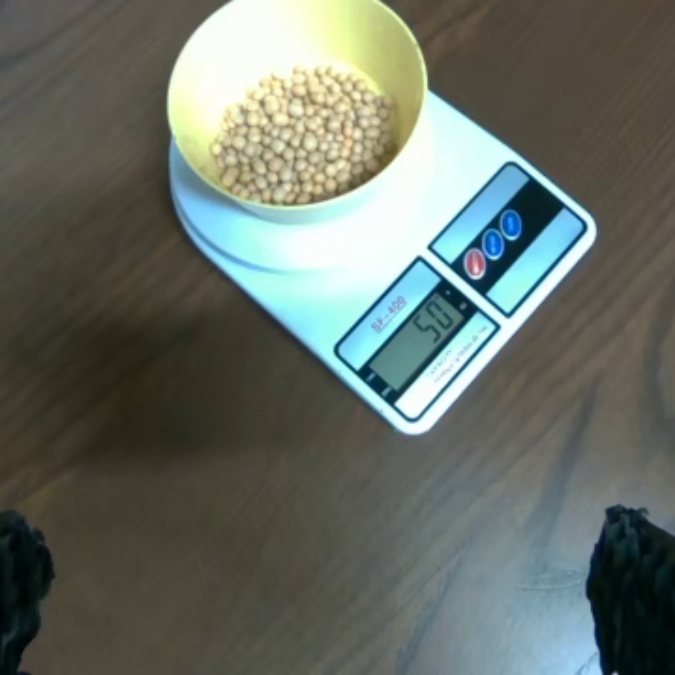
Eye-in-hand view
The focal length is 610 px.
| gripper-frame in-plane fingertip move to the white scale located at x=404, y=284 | right 42 mm, down 41 mm |
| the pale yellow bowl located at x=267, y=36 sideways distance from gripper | left 29 mm |
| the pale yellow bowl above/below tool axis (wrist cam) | up 74 mm |
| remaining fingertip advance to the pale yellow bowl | 274 mm |
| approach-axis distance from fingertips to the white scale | 223 mm |
